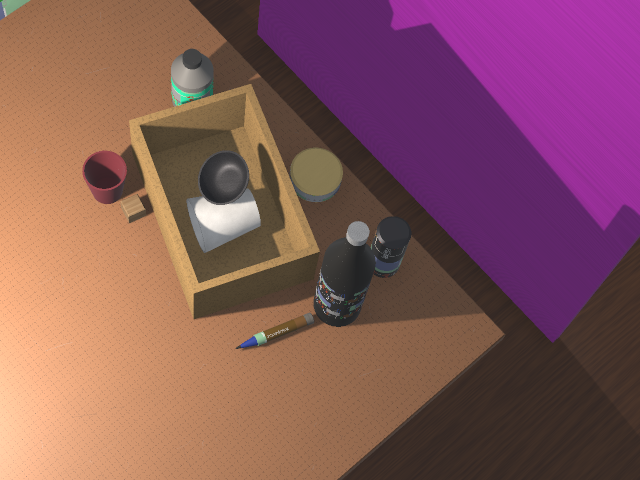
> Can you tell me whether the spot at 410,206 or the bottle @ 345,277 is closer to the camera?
the bottle @ 345,277
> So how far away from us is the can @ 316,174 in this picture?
2.18 metres
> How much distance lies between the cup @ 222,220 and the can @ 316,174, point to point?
0.19 metres
